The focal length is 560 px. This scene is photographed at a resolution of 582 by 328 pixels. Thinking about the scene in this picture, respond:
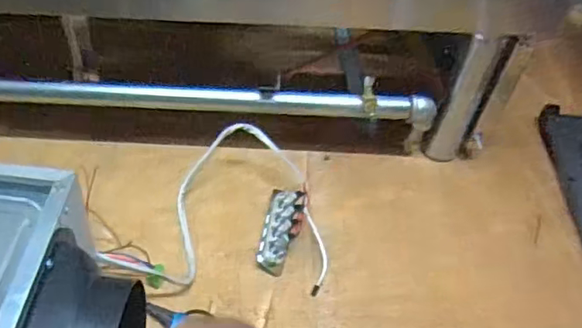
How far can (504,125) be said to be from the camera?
3.302 ft

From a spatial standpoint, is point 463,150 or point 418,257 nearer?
point 418,257

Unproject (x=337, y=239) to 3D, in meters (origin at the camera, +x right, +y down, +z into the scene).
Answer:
(0.059, 0.099, 0.739)

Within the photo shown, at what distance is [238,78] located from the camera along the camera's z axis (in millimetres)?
994

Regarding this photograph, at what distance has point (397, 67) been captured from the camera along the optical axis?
3.167 ft

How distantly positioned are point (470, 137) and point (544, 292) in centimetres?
24.5

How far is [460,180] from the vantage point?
832mm

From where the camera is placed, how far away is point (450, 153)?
2.847 feet

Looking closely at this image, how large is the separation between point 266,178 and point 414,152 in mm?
230

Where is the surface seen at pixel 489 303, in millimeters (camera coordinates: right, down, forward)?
(232, 166, 681)

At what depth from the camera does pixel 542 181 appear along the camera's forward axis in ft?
2.825

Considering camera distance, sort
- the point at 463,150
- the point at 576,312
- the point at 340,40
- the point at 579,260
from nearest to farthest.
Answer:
1. the point at 576,312
2. the point at 579,260
3. the point at 463,150
4. the point at 340,40

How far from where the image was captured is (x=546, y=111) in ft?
3.190

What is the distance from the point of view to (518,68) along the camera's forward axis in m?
0.746

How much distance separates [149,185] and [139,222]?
64mm

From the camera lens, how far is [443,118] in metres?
0.827

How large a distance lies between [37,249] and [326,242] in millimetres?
402

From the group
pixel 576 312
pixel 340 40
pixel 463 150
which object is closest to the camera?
pixel 576 312

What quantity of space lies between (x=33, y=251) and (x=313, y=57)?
66.3cm

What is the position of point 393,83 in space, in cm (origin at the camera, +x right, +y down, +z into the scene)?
(16.7, -13.2, 98.0)

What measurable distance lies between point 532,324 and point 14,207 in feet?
1.877

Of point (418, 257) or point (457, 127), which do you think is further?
point (457, 127)

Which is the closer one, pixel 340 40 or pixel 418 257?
pixel 418 257
